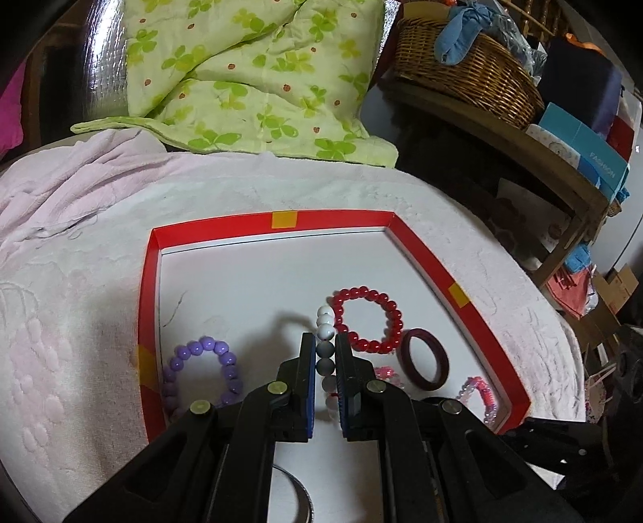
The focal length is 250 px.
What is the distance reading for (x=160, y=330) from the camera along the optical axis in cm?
14.4

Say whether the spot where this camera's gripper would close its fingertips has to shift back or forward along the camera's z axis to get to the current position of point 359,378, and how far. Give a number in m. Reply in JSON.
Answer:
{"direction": "back", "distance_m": 0.046}

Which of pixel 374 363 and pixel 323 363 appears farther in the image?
pixel 374 363

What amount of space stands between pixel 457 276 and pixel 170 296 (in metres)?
0.32

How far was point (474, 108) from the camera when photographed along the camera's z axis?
404 millimetres

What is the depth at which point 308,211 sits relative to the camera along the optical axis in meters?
0.24

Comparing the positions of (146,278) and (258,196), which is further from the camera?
(258,196)

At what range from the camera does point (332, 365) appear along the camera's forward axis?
0.12 m

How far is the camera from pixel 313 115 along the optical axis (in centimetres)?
53.8

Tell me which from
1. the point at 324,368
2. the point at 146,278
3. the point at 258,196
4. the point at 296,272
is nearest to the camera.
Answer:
the point at 324,368

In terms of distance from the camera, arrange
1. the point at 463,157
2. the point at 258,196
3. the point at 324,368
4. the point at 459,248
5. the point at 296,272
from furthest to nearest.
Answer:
the point at 463,157, the point at 459,248, the point at 258,196, the point at 296,272, the point at 324,368

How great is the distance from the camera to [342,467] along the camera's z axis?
0.11 meters

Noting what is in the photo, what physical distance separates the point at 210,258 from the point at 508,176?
87.9 centimetres

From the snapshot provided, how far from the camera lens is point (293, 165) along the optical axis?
0.40m

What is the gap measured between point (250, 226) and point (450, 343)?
8.42 inches

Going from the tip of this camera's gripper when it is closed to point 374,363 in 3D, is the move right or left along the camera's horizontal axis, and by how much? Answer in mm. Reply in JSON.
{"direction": "right", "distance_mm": 38}

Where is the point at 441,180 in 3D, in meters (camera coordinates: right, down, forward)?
(0.459, -0.368, 0.813)

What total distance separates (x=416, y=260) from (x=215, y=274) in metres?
0.21

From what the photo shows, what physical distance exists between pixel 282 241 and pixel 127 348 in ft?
0.54

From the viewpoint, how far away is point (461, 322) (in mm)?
214

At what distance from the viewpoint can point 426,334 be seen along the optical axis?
0.19 meters

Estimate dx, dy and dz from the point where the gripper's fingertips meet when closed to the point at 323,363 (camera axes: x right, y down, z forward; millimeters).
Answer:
(1, 8, -14)

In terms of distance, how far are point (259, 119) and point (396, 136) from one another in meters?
0.64

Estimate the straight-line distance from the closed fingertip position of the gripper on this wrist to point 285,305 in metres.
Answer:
0.06

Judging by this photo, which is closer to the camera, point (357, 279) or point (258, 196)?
point (357, 279)

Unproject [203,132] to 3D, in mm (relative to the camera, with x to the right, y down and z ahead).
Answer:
(-244, -296, 406)

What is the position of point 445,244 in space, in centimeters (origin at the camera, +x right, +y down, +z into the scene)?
(18.9, -4.8, 34.0)
